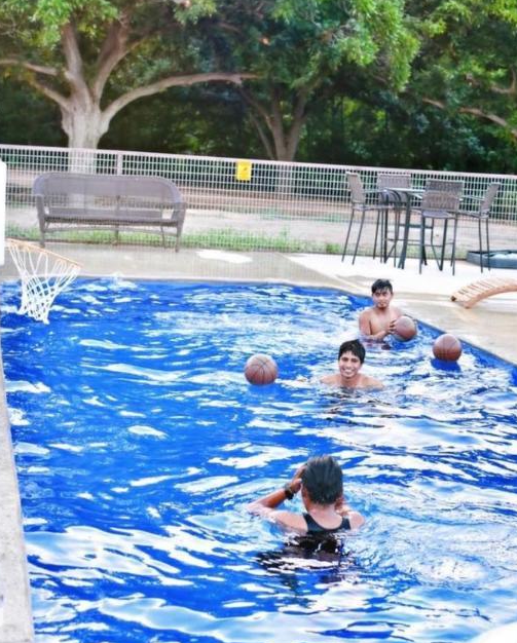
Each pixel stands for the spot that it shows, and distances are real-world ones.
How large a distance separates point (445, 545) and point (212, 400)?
149 inches

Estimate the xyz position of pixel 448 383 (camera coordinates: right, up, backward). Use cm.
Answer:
(175, -57, -1174)

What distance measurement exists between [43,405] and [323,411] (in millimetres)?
2241

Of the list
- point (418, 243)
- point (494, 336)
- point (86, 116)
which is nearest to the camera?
point (494, 336)

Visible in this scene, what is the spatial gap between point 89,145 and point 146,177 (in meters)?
10.6

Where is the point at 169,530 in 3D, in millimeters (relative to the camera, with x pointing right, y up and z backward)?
(-514, -1202, -7378)

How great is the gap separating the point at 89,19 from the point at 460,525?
73.0ft

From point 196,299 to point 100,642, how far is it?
10503 mm

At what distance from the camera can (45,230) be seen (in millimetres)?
19320

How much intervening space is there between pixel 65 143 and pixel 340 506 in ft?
116

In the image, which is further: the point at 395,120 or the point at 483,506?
the point at 395,120

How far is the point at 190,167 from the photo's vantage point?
20.9 m

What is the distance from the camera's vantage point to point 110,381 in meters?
11.3

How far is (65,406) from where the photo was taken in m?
10.3

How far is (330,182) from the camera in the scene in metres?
21.1

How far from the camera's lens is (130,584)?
6.44 meters

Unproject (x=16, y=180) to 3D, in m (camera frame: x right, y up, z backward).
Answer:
(-3.73, 2.18, -19.97)

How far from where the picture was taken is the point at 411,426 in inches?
398

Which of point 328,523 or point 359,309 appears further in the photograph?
point 359,309

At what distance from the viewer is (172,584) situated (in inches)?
255

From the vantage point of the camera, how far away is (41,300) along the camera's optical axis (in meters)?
14.0

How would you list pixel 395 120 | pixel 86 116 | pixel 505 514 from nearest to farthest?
pixel 505 514
pixel 86 116
pixel 395 120
